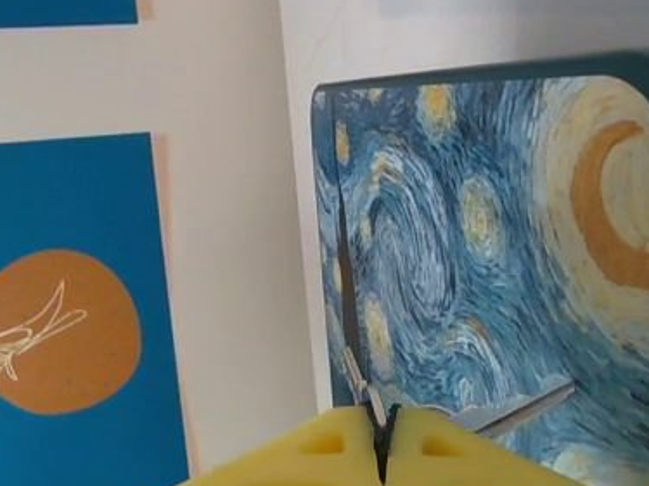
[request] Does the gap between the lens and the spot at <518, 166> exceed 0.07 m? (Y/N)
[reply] Y
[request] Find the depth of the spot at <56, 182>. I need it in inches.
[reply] around 27 in
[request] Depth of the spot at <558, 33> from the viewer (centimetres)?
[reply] around 21 cm
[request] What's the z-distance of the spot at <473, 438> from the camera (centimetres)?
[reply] around 8 cm
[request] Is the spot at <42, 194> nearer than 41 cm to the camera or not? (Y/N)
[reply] N
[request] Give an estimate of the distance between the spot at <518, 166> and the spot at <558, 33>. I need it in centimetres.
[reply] around 14 cm
